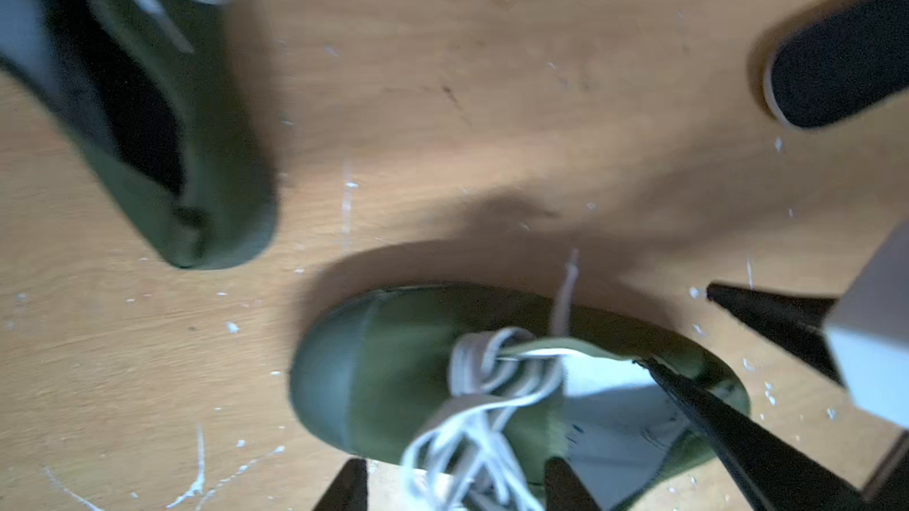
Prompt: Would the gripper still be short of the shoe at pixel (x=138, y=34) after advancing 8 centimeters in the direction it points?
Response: Yes

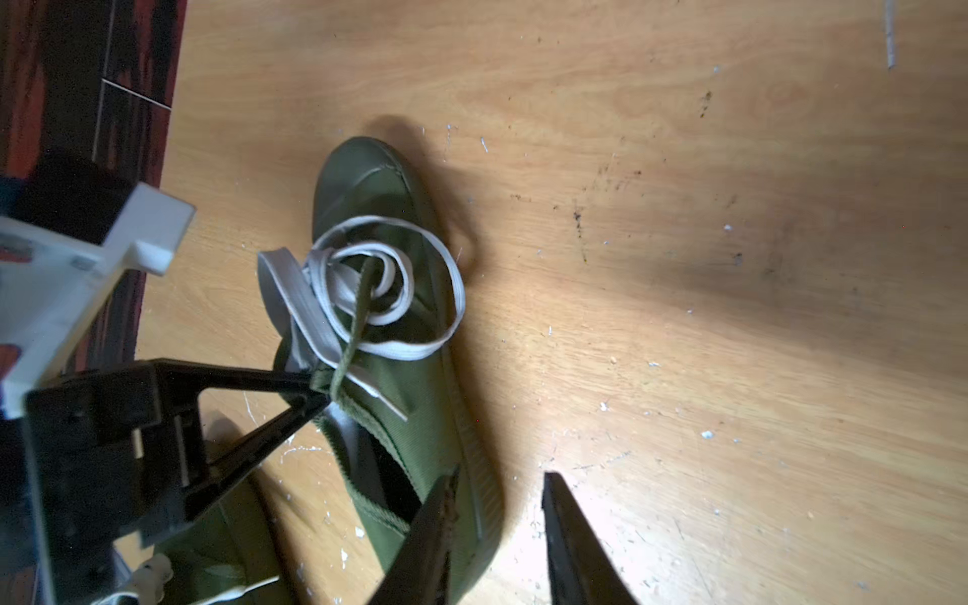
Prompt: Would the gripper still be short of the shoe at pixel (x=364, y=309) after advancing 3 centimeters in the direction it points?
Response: Yes

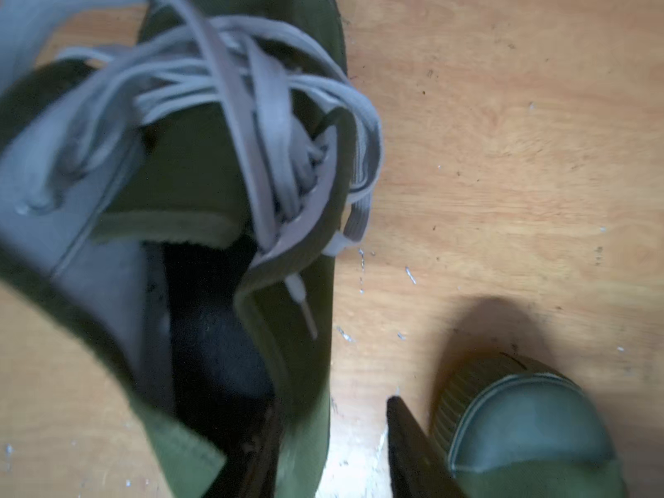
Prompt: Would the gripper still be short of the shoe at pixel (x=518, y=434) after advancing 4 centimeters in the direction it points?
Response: No

